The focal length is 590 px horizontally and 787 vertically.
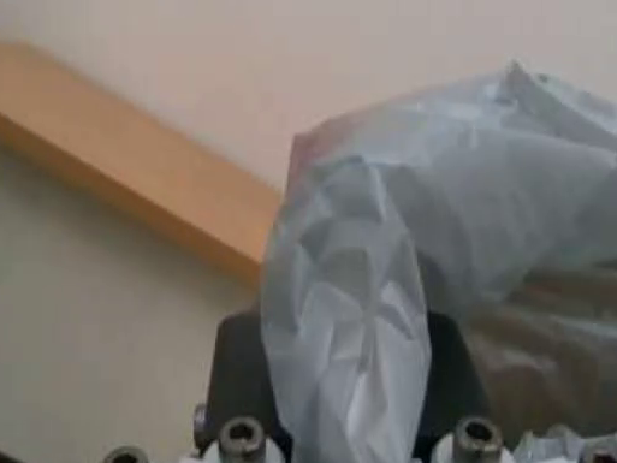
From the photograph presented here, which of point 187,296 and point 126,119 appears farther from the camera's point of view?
point 126,119

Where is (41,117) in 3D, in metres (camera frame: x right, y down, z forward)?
(-0.169, -0.054, 0.366)

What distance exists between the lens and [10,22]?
635mm

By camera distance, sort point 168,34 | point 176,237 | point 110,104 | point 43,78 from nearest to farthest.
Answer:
point 176,237, point 43,78, point 110,104, point 168,34

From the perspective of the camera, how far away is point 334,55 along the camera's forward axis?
0.68 metres

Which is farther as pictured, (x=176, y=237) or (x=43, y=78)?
(x=43, y=78)

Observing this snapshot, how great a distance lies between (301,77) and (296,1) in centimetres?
6.1

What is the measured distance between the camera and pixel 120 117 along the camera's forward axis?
0.52 metres

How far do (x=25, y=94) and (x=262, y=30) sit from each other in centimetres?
31.7

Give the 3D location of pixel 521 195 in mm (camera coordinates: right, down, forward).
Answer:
(43, -5, 122)

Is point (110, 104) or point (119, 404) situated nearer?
point (119, 404)

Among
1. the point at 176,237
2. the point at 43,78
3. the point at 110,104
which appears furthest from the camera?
the point at 110,104

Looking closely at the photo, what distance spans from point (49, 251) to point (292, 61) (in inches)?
15.09

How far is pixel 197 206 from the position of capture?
380 mm

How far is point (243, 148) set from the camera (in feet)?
2.22

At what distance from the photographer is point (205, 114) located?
0.67 metres

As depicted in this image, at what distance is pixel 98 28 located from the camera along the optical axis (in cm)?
64.5

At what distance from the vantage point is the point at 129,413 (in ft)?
1.21

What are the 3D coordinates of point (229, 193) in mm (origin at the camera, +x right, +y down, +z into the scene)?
(-67, -23, 488)

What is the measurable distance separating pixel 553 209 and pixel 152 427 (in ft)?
1.01

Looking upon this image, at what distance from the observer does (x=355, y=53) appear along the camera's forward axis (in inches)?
26.65

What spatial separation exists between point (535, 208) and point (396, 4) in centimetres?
58.4

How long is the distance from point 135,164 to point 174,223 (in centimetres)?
7.7
